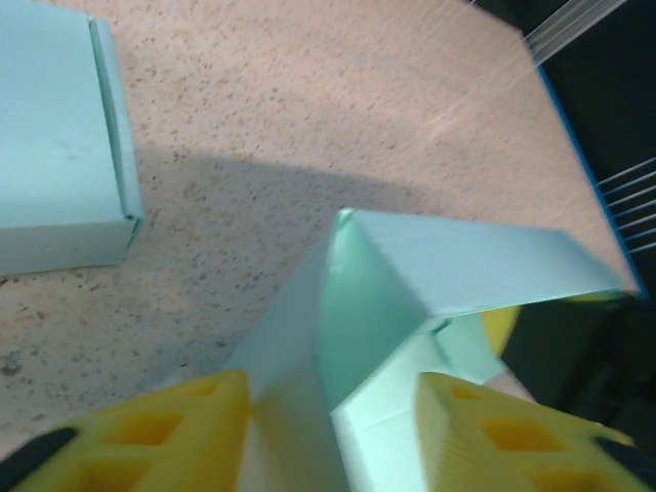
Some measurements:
lateral gap from the fingertips to the paper box seen at x=410, y=296 ... 0.017 metres to the right
forward gap from fingertips along the tool axis to the paper box seen at x=410, y=296 ... 0.008 metres
the paper box seen at x=410, y=296 vert. offset from the gripper axis, wrist cam ... 0.021 metres up
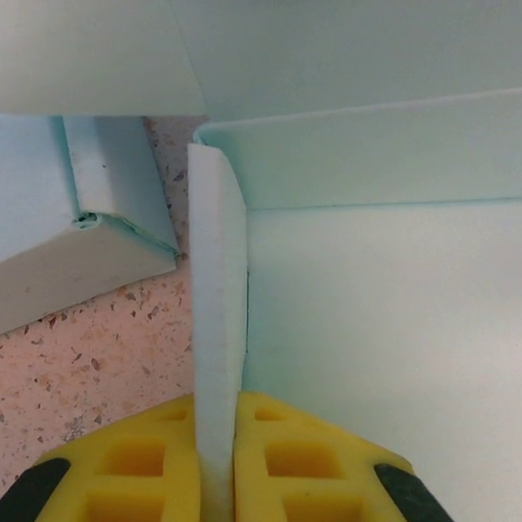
lateral gap from the fingertips to the paper box seen at x=389, y=326 ... 0.039 metres to the right
forward gap from fingertips along the tool axis to the paper box seen at x=389, y=326 ... 0.013 metres
the paper box seen at x=389, y=326 vert. offset from the gripper axis, wrist cam ... 0.015 metres up
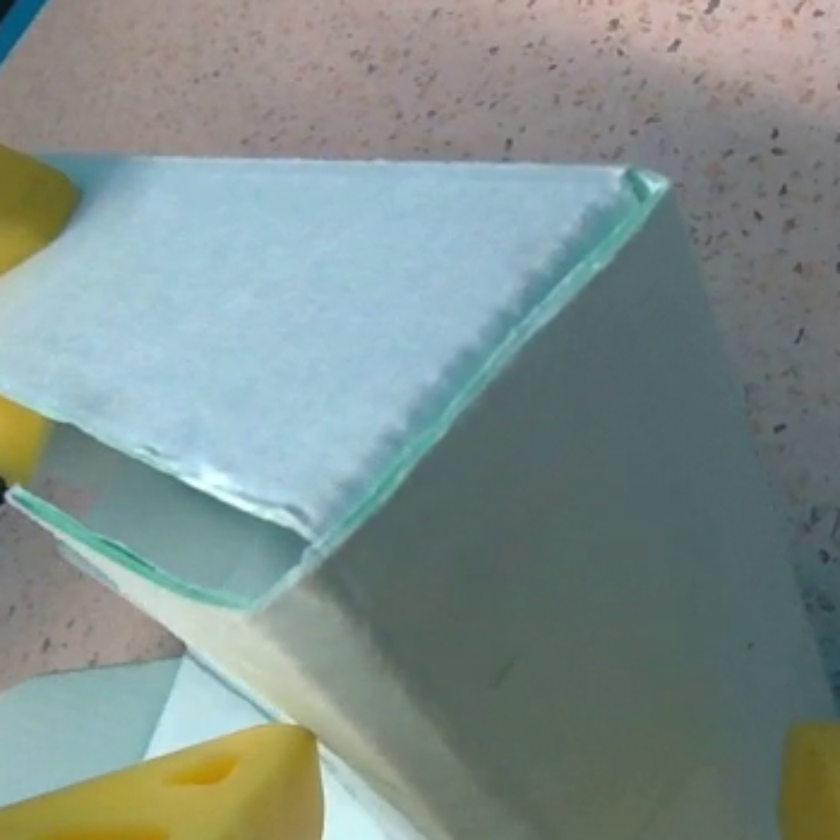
the box seen at x=531, y=555 vert. offset from the gripper axis, wrist cam ... 0.031 metres up
